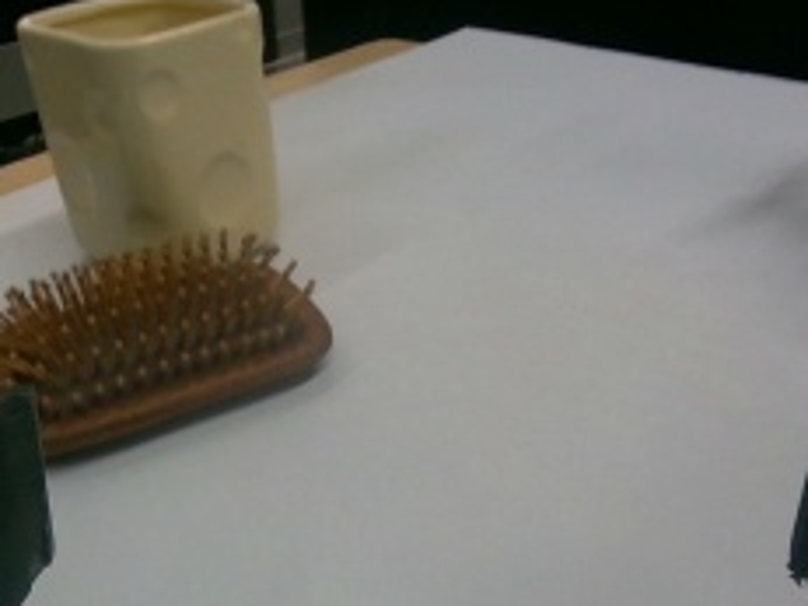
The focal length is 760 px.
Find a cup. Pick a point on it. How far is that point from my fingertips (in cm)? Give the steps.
Where the fingertips would meet: at (414, 439), depth ≈ 11.4 cm
Cup: at (141, 57), depth ≈ 28.5 cm
Forward = object depth − fingertip depth = 28.5 − 11.4 = 17.1 cm
Right of the fingertips ≈ -8.8 cm
Down from the fingertips ≈ -13.2 cm
Distance = √(forward² + right² + down²) = √(17.1² + (-8.8)² + (-13.2)²) = 23.3 cm
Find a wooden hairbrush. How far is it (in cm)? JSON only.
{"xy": [173, 327], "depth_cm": 27.4}
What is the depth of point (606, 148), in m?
0.464
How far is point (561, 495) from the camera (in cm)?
24.4
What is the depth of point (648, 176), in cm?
43.2
